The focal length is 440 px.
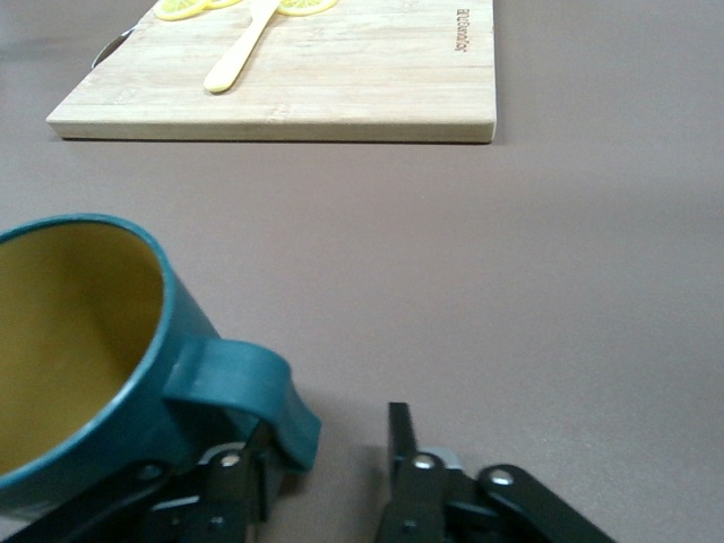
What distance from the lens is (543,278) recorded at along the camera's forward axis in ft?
0.72

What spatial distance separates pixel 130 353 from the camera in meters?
0.18

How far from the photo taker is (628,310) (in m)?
0.20

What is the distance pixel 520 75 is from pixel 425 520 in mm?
329

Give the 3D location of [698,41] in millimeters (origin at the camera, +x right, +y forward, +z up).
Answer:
(250, 328, 177)

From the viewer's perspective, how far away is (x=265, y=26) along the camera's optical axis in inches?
14.96

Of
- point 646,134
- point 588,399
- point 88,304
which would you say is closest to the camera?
point 88,304

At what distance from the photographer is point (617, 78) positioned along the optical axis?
312 millimetres

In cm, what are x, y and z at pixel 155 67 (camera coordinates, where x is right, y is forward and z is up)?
(-17.3, 35.9, 17.3)

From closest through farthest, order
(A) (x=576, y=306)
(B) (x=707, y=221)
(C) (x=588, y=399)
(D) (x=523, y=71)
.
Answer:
(C) (x=588, y=399), (A) (x=576, y=306), (B) (x=707, y=221), (D) (x=523, y=71)

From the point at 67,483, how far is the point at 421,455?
0.284 feet

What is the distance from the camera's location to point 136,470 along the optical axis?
0.11m

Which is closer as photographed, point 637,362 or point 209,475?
point 209,475

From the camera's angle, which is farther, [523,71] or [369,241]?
[523,71]

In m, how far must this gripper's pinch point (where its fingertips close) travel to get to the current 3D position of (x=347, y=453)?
0.02

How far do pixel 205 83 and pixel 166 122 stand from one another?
0.04m

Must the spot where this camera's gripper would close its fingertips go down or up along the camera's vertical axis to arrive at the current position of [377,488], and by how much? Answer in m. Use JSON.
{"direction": "down", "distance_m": 0.020}

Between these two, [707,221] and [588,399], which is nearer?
[588,399]

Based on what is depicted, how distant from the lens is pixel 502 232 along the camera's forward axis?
9.42 inches

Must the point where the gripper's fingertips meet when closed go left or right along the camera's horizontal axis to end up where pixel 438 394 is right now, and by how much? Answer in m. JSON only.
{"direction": "right", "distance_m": 0.042}

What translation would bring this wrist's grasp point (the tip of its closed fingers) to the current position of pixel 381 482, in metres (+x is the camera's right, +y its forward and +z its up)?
(0.017, 0.006, -0.018)

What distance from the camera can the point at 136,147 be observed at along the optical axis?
1.059ft

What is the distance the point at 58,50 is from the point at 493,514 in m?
0.56

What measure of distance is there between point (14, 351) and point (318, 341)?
0.378ft

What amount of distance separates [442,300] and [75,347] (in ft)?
0.52

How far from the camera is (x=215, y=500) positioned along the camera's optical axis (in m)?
0.10

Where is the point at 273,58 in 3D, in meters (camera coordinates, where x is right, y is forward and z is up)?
(-0.073, 0.346, 0.173)
